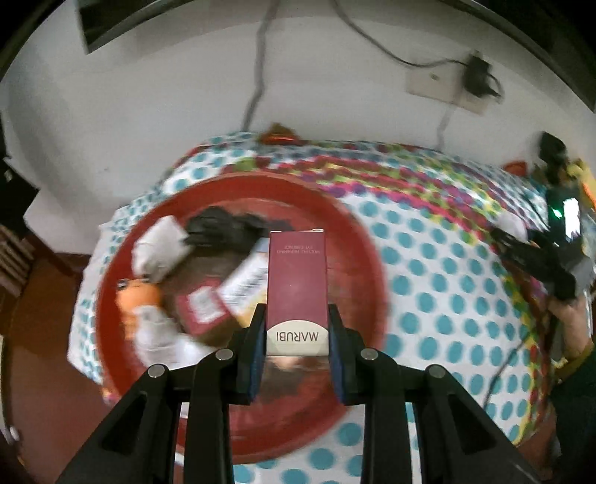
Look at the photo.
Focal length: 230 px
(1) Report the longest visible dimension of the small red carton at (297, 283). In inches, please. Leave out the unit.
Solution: 2.3
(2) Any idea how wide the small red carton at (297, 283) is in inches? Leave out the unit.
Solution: 1.1
